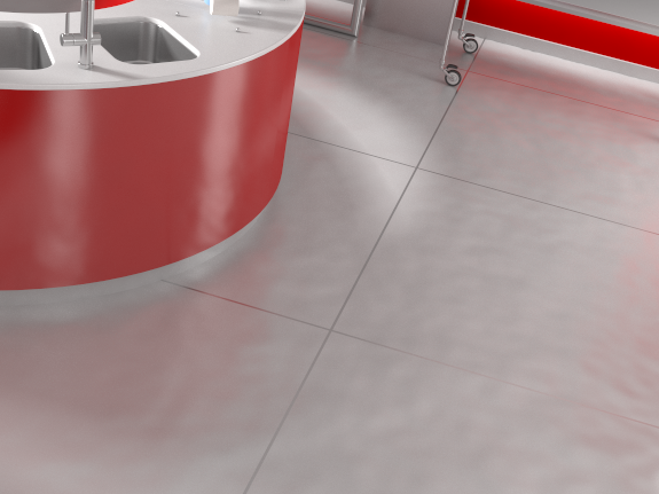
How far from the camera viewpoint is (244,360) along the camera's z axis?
11.9 ft

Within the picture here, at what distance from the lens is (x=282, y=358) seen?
368cm

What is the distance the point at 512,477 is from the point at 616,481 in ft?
1.19

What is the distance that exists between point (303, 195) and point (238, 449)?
1.69 meters

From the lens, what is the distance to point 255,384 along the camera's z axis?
11.6 ft

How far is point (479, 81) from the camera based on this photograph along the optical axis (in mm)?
6227

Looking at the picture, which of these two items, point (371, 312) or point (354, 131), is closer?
point (371, 312)

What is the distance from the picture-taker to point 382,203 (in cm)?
474

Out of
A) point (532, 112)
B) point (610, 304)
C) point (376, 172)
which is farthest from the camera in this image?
point (532, 112)

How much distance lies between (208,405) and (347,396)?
0.48 metres

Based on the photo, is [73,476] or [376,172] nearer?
[73,476]

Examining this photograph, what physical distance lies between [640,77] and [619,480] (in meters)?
4.03

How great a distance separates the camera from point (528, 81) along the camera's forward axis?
6.36 meters

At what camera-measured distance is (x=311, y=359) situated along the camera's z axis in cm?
370

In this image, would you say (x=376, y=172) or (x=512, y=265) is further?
(x=376, y=172)

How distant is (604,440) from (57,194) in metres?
2.06

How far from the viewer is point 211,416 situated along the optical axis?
337 cm

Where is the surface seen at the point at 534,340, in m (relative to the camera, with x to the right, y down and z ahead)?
(0.81, 0.37, 3.99)

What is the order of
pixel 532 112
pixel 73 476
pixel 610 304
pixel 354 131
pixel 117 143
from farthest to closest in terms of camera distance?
pixel 532 112, pixel 354 131, pixel 610 304, pixel 117 143, pixel 73 476

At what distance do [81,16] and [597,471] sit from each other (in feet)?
7.44

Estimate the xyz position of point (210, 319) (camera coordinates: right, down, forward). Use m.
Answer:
(-0.44, 0.27, 3.81)

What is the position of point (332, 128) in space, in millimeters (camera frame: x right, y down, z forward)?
(19, -621, 5339)

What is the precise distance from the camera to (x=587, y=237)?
187 inches
